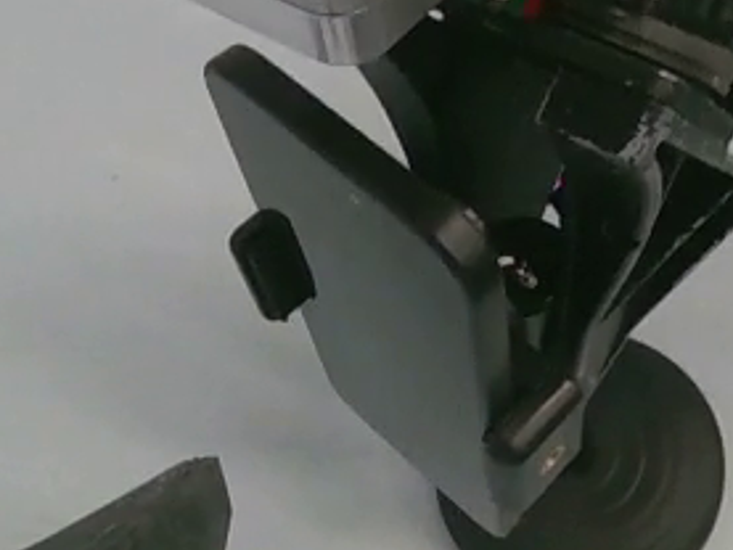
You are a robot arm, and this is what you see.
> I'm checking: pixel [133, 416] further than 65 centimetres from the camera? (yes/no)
no
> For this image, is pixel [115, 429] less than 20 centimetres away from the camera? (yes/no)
no
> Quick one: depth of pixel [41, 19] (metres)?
approx. 0.565 metres
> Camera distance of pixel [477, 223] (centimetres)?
approx. 20.9 centimetres
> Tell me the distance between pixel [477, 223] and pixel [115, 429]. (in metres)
approx. 0.278 metres
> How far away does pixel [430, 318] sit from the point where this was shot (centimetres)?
approx. 23.3 centimetres
